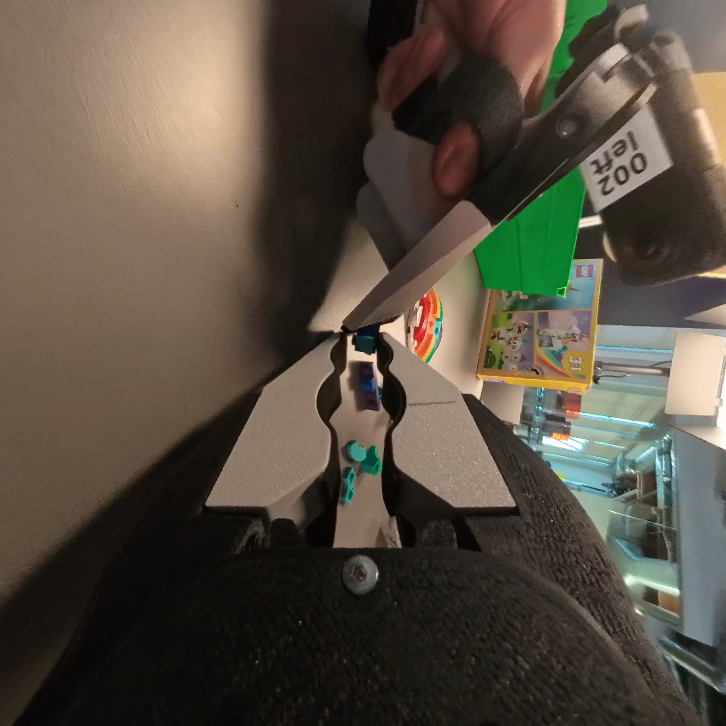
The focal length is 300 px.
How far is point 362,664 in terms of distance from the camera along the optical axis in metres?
0.041

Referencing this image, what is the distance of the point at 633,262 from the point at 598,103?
0.096 meters

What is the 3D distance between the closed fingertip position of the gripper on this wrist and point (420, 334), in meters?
0.091

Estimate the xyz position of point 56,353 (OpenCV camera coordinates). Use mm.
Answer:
(-68, -2, 67)

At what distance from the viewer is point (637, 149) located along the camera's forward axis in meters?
0.142

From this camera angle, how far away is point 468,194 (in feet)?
0.354

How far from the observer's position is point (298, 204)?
12.3 centimetres

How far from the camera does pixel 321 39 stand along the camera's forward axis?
12.5 cm

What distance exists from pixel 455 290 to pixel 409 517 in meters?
0.289

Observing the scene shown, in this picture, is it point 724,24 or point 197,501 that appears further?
point 724,24

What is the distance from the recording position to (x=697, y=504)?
3.610 meters

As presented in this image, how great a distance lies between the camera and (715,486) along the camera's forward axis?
3.613m

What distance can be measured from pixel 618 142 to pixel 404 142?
4.50 inches

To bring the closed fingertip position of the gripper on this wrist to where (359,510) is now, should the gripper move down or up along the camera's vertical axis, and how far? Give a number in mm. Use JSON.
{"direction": "down", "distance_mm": 108}

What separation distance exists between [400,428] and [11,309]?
8.8 centimetres

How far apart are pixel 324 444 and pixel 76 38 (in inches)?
4.12

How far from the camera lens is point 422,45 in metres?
0.120

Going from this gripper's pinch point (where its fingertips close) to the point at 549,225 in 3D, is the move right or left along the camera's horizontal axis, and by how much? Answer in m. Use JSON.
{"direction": "right", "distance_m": 0.177}

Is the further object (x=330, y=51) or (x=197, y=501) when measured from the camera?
(x=330, y=51)

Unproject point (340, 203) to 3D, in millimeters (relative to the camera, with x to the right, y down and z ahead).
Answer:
(-11, -76, 146)

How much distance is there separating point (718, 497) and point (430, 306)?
552.1 cm

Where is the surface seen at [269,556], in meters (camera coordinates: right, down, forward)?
(-0.016, 0.033, 0.052)

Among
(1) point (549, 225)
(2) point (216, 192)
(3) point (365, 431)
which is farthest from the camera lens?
(1) point (549, 225)

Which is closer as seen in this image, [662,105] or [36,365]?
[36,365]

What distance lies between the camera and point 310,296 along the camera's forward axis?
0.135 metres

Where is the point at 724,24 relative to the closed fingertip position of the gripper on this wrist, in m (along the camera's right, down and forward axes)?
(1.091, -1.009, 0.766)

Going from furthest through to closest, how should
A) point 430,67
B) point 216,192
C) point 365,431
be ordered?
point 365,431 → point 430,67 → point 216,192
